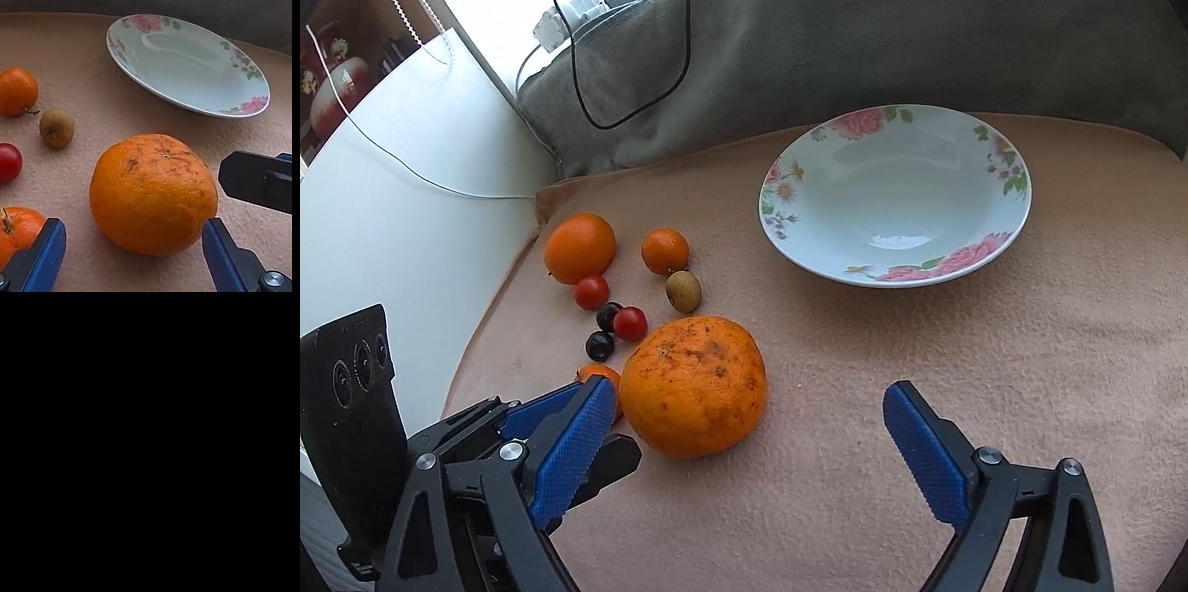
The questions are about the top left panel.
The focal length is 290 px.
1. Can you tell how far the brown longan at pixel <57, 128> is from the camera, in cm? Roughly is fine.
The depth is 19 centimetres.
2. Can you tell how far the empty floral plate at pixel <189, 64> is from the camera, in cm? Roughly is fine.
The depth is 31 centimetres.
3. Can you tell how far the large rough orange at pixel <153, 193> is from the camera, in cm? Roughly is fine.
The depth is 13 centimetres.
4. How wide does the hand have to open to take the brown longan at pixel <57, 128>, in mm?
About 25 millimetres.
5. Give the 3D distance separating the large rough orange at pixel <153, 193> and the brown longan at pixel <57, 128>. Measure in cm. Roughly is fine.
My estimate is 9 centimetres.
